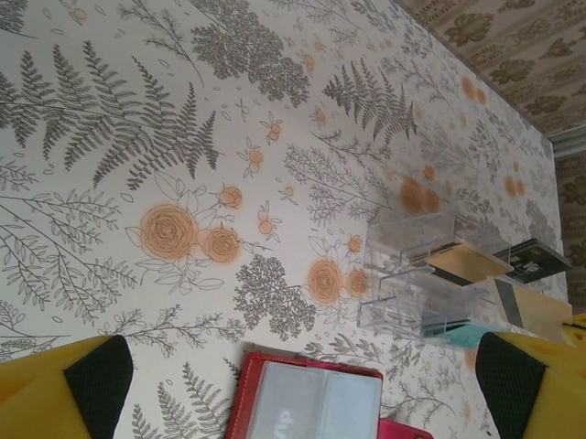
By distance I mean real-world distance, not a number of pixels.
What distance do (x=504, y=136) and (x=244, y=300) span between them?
1.865 feet

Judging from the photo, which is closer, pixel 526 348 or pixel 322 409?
pixel 526 348

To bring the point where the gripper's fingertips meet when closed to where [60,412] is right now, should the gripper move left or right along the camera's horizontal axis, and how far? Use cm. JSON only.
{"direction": "left", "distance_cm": 4.7}

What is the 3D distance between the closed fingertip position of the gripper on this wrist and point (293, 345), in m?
0.216

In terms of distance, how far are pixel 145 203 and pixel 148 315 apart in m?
0.076

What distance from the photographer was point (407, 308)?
389mm

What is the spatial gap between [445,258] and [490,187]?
31.7cm

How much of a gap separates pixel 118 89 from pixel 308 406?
27.9 centimetres

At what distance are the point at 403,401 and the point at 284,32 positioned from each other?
39.2cm

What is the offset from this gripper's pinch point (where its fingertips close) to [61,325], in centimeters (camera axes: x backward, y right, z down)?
(-11.4, -13.9, 2.7)

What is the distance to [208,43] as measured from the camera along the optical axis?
0.975 ft

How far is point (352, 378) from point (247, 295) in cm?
12.7

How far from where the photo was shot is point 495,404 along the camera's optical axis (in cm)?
8.5

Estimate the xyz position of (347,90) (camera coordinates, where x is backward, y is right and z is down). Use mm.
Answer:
(-392, 57, -143)

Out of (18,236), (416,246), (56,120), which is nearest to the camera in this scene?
(18,236)

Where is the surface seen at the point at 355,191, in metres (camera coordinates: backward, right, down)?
(-0.373, 0.062, -0.030)

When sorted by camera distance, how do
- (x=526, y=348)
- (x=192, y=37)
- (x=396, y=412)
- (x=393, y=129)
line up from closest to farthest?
1. (x=526, y=348)
2. (x=192, y=37)
3. (x=396, y=412)
4. (x=393, y=129)

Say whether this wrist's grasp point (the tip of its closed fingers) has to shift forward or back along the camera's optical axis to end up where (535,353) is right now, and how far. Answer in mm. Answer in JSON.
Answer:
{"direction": "back", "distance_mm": 19}

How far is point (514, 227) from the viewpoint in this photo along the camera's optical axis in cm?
58.3

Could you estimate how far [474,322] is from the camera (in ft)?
1.195

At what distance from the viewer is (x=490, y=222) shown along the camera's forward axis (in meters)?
0.538

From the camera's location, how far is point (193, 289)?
25.6 cm

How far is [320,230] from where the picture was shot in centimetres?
33.6

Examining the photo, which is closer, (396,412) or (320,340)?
(320,340)

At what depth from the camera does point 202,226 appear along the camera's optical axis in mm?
268

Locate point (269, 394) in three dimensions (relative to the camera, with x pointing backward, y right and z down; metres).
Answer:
(-0.267, -0.020, 0.131)

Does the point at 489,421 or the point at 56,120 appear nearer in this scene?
the point at 56,120
